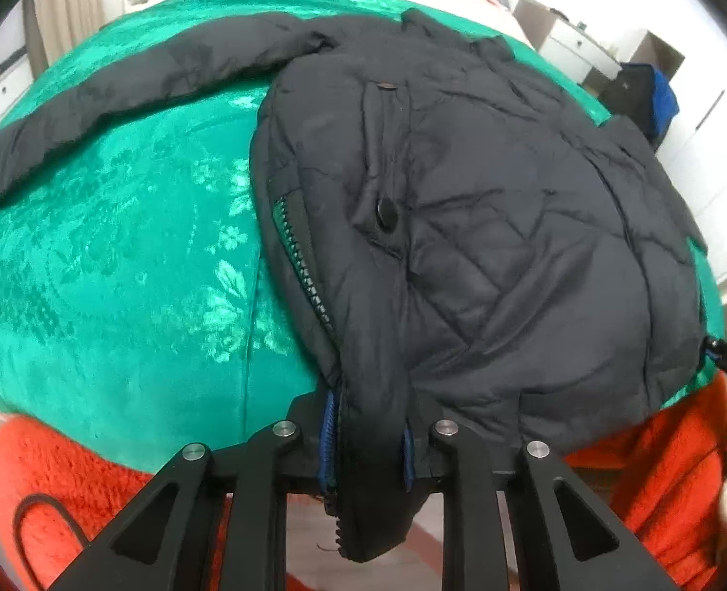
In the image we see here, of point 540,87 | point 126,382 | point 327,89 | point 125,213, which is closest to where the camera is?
point 126,382

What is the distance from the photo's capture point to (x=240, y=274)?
0.137m

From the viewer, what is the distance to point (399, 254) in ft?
0.438

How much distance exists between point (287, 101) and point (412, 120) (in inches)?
3.44

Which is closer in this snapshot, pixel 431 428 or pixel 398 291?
pixel 431 428

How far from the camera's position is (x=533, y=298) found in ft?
0.430

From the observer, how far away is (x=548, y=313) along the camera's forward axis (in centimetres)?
13.1

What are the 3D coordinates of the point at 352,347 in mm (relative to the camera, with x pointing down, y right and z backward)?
(17, -4, -98)

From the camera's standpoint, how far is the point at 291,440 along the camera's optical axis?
0.074m

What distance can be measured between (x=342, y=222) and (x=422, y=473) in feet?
0.319

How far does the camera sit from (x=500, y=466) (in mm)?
66

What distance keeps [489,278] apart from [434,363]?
4.7 centimetres

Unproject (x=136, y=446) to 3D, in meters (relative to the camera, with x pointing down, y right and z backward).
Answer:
(0.069, -0.103, -0.096)

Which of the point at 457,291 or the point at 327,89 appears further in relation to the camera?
the point at 327,89

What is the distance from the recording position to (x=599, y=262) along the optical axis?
0.472 feet

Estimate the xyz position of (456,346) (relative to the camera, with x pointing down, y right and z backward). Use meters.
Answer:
(0.022, 0.040, -0.126)

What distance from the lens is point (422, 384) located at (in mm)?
122

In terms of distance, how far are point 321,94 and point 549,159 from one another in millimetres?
174

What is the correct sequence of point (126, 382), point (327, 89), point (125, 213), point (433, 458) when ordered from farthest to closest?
point (327, 89) → point (125, 213) → point (126, 382) → point (433, 458)

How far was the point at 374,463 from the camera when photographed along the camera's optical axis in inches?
3.28

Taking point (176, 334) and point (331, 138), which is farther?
point (331, 138)

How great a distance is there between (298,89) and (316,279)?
16.4 centimetres

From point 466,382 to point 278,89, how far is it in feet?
0.764
